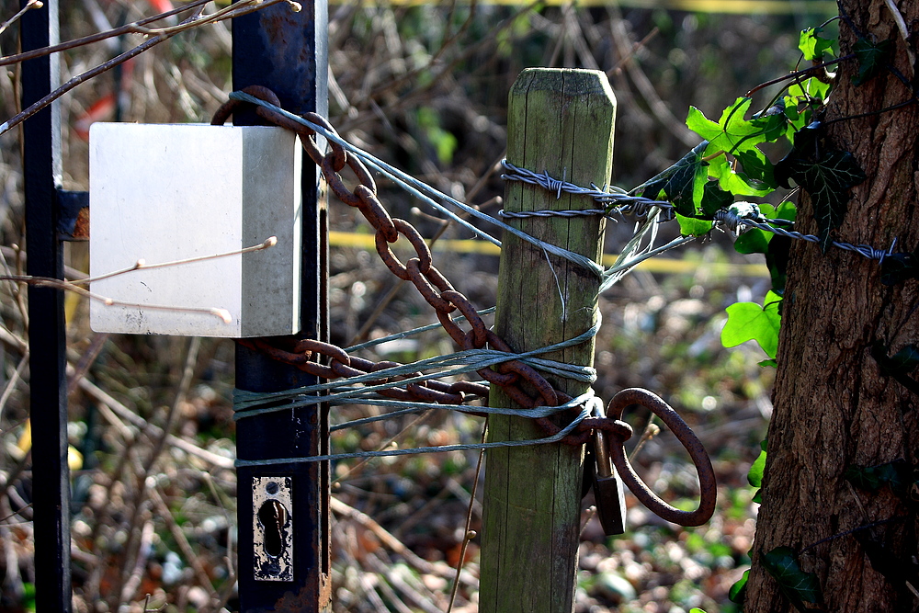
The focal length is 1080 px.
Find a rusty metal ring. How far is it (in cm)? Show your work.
Location: (684, 439)
Edge pixels: (625, 390), (700, 524)
Span in pixels = sqrt((700 - 625)^2 + (524 - 390)^2) = 154 px
Actual span: about 10.2 cm
Depth = focal length * actual span / span in pixels = 1080 * 10.2 / 154 = 71.5 cm
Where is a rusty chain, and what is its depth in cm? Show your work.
Location: (465, 339)
Edge pixels: (211, 122), (700, 523)
Span in pixels = sqrt((700 - 211)^2 + (523 - 122)^2) = 632 px
Actual span: about 43.3 cm
Depth = focal length * actual span / span in pixels = 1080 * 43.3 / 632 = 74.0 cm
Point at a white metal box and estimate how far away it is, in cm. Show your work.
Location: (196, 222)
Edge pixels: (102, 123), (288, 333)
Span in pixels = sqrt((288 - 102)^2 + (333 - 123)^2) = 281 px
Actual span: about 19.3 cm
Depth = focal length * actual span / span in pixels = 1080 * 19.3 / 281 = 74.2 cm
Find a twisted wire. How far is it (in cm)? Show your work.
Location: (666, 207)
Edge pixels: (501, 176), (892, 254)
Span in pixels = sqrt((892 - 501)^2 + (254 - 176)^2) = 399 px
Actual span: about 26.5 cm
Depth = focal length * actual span / span in pixels = 1080 * 26.5 / 399 = 71.7 cm
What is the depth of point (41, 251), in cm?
81.2
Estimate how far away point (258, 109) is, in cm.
75.3
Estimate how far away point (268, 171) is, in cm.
74.6
